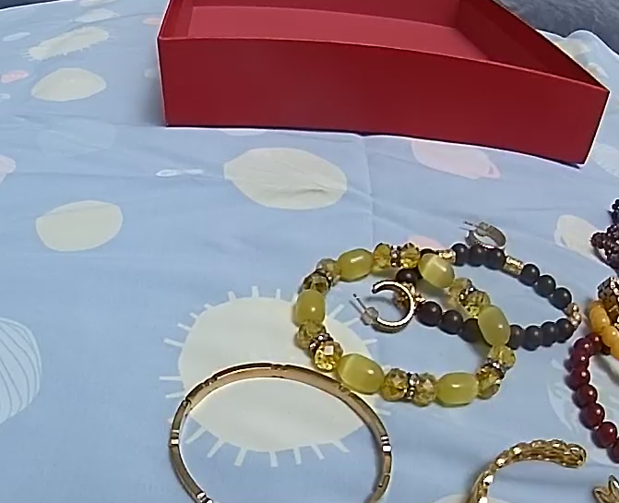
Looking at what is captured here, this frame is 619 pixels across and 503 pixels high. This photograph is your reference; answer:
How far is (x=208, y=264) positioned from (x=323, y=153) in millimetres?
98

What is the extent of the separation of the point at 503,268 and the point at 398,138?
10.0 cm

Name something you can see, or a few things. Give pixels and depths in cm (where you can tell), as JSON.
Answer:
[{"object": "thin gold bangle", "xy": [206, 497]}, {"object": "empty red box", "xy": [367, 87], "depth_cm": 27.7}, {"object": "red bead bracelet", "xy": [616, 437]}, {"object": "yellow bead bracelet", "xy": [358, 368]}, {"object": "dark bead bracelet", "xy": [547, 290]}]

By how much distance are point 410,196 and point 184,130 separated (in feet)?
0.38

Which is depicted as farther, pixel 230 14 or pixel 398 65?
pixel 230 14

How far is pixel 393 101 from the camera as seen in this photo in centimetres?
28.4

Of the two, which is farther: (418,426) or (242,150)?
(242,150)

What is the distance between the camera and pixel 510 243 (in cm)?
23.8

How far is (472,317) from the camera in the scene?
19.2 centimetres

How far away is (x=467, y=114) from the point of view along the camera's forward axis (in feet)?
0.95

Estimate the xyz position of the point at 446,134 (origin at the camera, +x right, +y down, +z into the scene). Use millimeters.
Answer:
(75, -65, 298)

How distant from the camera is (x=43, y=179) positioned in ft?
0.79

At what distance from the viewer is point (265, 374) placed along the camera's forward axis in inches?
6.61

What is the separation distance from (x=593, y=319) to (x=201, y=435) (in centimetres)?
15.3

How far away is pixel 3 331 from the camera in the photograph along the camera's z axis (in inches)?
6.60

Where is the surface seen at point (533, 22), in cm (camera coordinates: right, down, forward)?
(44.0, -44.6, 96.2)

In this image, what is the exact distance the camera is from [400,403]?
16.7 cm

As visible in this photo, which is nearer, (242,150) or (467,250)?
(467,250)
